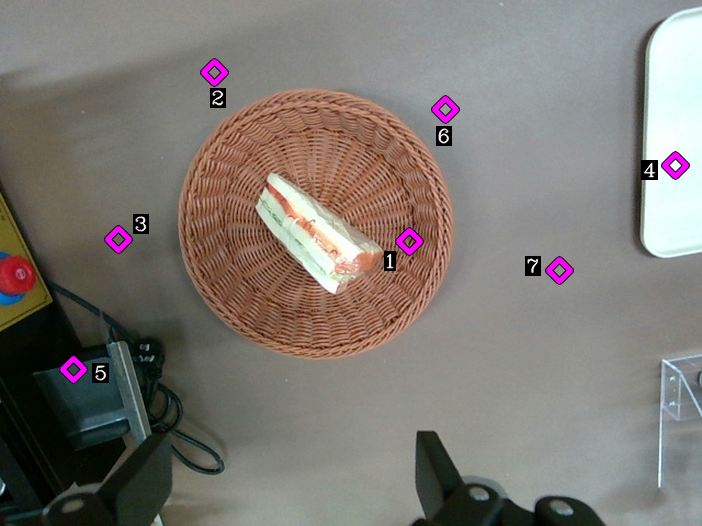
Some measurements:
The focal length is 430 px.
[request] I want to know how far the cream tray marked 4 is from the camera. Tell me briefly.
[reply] About 48.3 cm from the camera.
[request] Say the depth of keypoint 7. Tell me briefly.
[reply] About 52.5 cm from the camera.
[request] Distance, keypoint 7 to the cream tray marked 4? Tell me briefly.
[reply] Roughly 17.2 cm.
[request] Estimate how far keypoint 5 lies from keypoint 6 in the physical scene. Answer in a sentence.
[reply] I get 50.8 cm.
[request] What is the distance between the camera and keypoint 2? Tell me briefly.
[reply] 45.5 cm from the camera.
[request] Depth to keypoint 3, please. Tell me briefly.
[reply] Looks like 51.0 cm.
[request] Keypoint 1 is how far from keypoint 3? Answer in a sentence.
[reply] They're about 34.8 cm apart.
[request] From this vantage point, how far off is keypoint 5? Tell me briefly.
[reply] Depth: 47.6 cm.
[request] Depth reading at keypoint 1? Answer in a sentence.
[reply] I'd say 49.8 cm.
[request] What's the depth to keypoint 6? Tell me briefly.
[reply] 46.7 cm.
